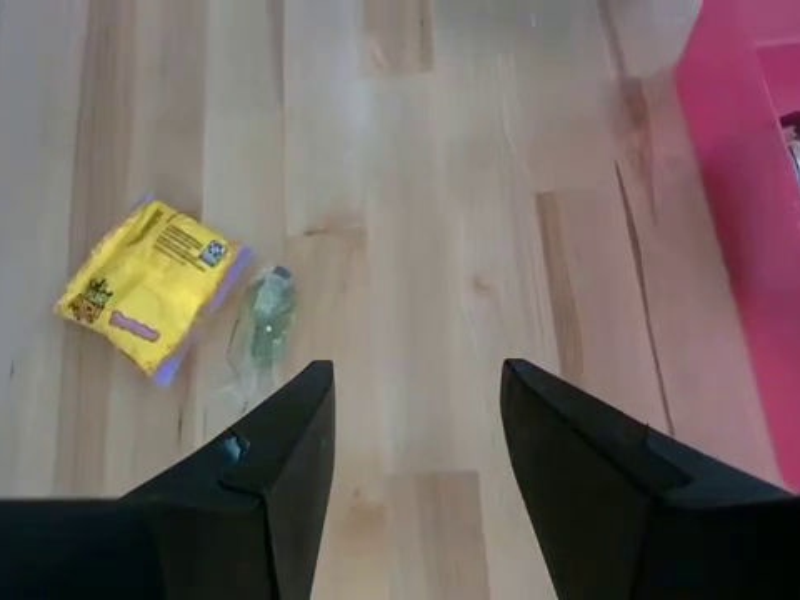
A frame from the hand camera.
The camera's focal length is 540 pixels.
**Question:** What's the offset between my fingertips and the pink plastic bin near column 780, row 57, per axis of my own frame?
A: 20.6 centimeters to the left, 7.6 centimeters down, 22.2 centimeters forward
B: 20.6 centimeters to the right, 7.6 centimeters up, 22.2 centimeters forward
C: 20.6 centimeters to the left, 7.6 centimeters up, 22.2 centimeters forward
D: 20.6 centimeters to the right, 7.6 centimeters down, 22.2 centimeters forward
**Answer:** B

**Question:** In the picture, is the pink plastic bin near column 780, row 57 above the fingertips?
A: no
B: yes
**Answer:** B

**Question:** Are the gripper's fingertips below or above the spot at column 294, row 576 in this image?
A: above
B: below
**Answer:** A

